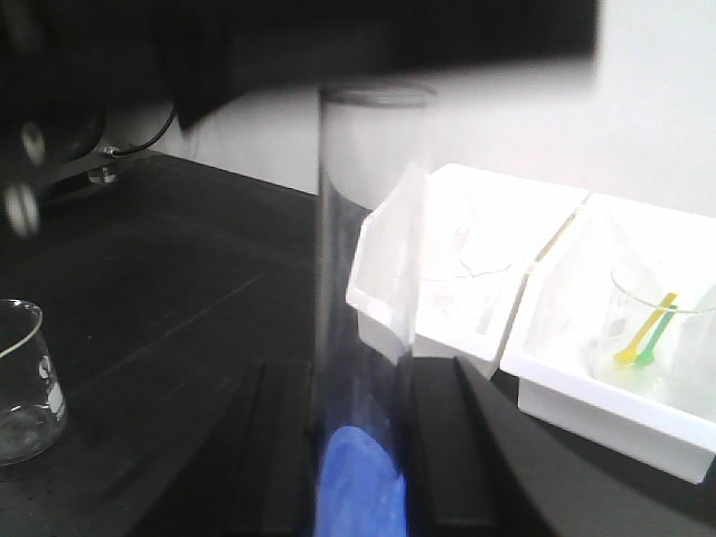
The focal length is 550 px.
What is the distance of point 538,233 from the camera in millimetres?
593

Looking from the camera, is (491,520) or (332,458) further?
(332,458)

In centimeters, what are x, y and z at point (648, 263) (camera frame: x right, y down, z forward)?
(28.1, 1.1, 53.7)

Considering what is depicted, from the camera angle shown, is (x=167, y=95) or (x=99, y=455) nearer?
(x=167, y=95)

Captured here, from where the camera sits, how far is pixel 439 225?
23.49 inches

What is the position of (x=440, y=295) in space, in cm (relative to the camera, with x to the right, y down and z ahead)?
(8.6, 4.6, 57.7)

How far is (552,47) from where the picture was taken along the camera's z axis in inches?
2.92

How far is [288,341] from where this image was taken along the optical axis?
0.55 meters

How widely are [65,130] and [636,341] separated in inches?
17.34

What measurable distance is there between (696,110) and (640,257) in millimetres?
149

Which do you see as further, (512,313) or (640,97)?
(640,97)

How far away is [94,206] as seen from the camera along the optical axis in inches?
33.87

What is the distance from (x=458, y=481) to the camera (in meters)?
0.08

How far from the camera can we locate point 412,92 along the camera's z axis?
87 millimetres

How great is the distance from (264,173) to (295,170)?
69 mm

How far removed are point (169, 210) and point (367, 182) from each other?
814 mm

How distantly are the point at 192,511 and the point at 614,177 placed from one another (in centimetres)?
60.7

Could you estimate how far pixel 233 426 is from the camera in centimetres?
8.9

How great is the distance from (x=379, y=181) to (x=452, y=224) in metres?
0.54

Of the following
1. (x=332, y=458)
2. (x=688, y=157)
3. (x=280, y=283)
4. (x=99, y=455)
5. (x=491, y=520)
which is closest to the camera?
(x=491, y=520)

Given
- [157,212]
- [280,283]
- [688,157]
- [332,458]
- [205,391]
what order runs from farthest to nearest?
[157,212] > [280,283] > [688,157] > [205,391] > [332,458]

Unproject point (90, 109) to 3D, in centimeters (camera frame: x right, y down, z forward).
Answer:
(-4.4, -2.4, 9.1)

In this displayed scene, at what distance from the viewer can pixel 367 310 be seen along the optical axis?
0.311 ft
